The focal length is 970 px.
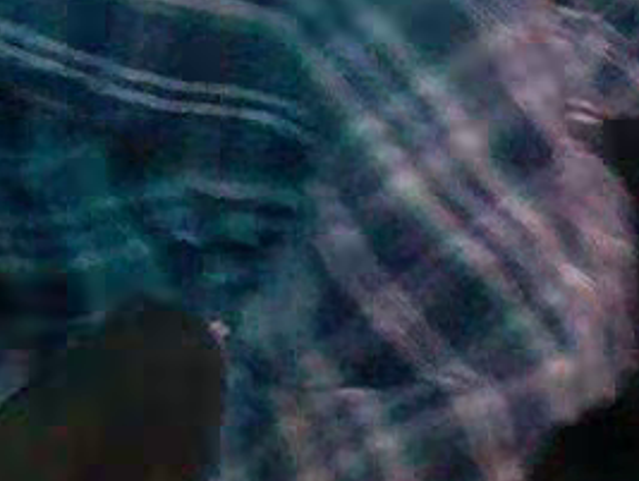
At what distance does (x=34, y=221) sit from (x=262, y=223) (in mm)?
42

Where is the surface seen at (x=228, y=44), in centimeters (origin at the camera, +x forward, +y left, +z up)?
(14.3, 1.3, 2.8)

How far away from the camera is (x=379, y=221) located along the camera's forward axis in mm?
128

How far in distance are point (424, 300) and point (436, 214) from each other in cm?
1.2

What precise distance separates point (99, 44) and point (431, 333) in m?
0.064

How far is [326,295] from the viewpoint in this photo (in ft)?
0.431

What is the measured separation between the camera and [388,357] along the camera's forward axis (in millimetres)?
131

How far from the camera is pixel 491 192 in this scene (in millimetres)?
129

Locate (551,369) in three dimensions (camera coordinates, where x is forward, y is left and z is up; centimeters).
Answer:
(12.5, -3.1, -1.7)

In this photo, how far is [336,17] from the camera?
13.7 centimetres

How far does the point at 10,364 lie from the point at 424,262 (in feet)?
0.241

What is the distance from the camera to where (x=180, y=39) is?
5.69 inches

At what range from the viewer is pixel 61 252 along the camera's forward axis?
0.551 feet

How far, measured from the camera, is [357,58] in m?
0.134

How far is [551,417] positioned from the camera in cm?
12.6

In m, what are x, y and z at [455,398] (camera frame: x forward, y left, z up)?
(0.127, -0.018, -0.021)

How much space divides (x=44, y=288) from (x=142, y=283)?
0.057ft
